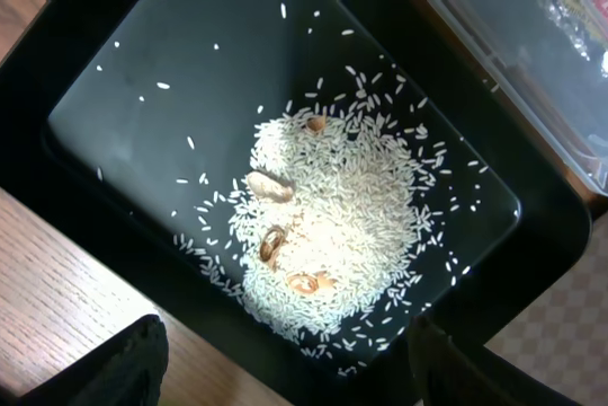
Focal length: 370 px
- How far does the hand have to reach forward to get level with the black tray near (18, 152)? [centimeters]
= 11.1
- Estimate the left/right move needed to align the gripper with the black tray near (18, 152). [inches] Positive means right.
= -5.5
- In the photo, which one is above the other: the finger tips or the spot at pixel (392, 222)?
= the spot at pixel (392, 222)
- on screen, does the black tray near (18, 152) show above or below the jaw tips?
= above
